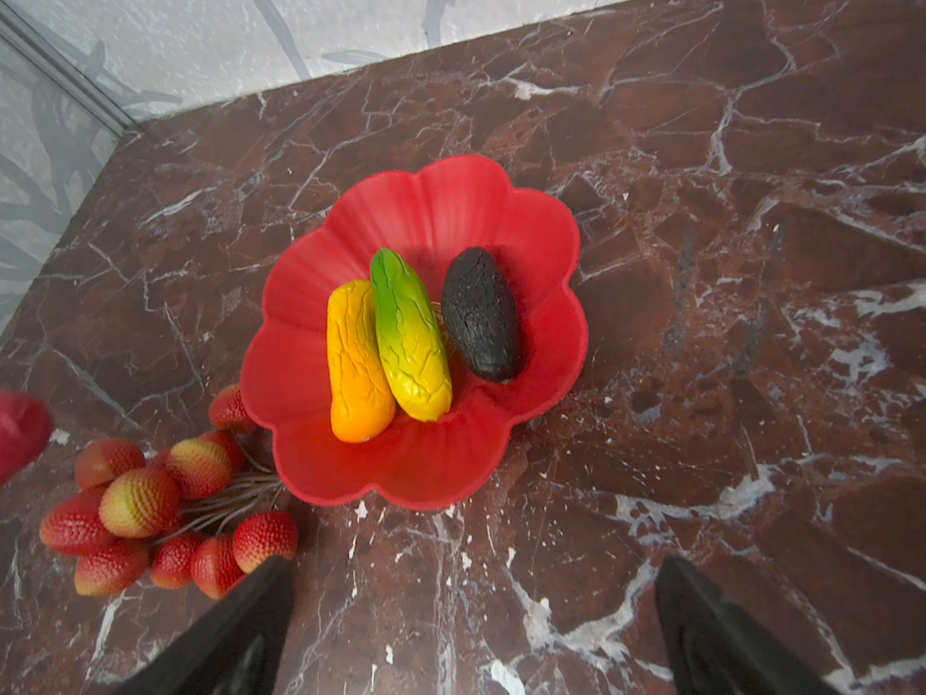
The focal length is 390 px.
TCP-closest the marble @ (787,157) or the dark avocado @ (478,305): dark avocado
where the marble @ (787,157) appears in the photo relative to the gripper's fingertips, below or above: above
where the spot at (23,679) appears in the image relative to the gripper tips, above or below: below
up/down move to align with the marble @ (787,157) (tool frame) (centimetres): up 8
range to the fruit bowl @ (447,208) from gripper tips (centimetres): 28
